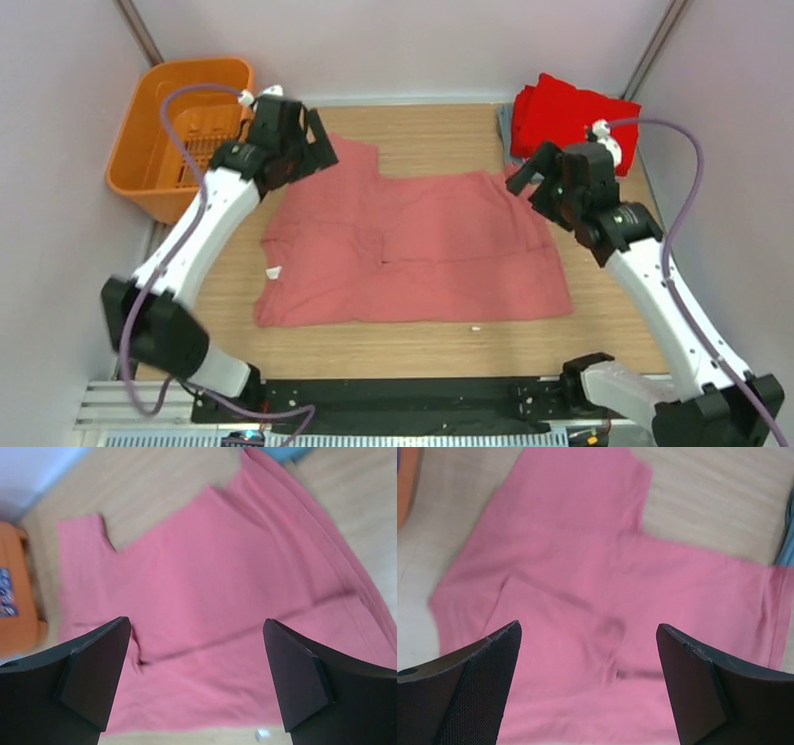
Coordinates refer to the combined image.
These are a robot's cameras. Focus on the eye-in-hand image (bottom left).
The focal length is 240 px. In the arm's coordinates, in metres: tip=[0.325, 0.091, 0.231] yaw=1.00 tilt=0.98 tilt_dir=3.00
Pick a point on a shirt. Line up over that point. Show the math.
Shirt: at (211, 590)
Going straight down, the gripper lands at: (279, 607)
Error right in the picture ≈ -0.104 m
Error up in the picture ≈ 0.023 m
Picture right, in the arm's axes = (cos(yaw), sin(yaw)) = (cos(1.00), sin(1.00)) = (0.540, 0.841)
Picture up, in the arm's axes = (-sin(yaw), cos(yaw)) = (-0.841, 0.540)
Move = error right · picture right + error up · picture up = -0.104 · (0.540, 0.841) + 0.023 · (-0.841, 0.540) = (-0.076, -0.075) m
Target = tip + move = (0.325, 0.091) + (-0.076, -0.075) = (0.249, 0.016) m
Length of the move = √((-0.076)² + (-0.075)²) = 0.107 m
Lined up already (within 0.02 m)? 0.107 ≥ 0.02, so no
